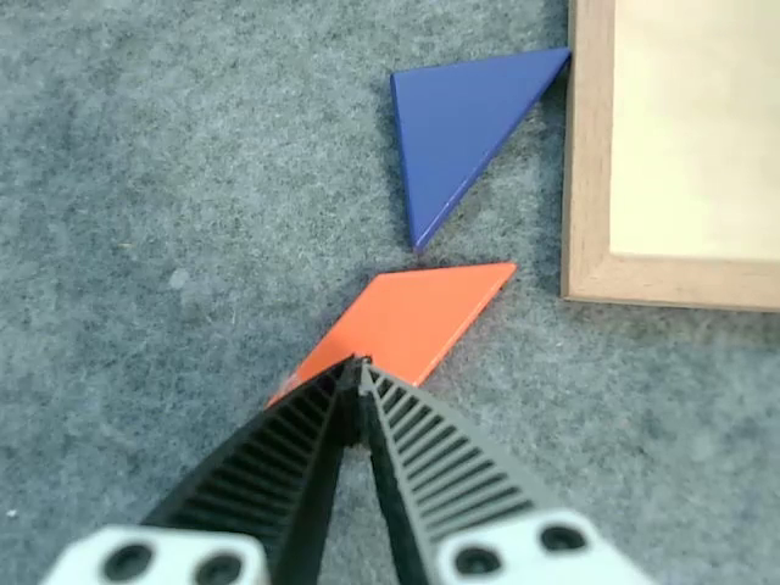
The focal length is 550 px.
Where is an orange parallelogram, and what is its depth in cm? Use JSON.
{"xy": [413, 319], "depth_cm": 13.1}
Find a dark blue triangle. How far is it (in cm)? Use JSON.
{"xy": [457, 122], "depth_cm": 13.9}
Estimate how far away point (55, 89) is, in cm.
16.2
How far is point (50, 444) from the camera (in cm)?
14.5
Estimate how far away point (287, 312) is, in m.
0.145
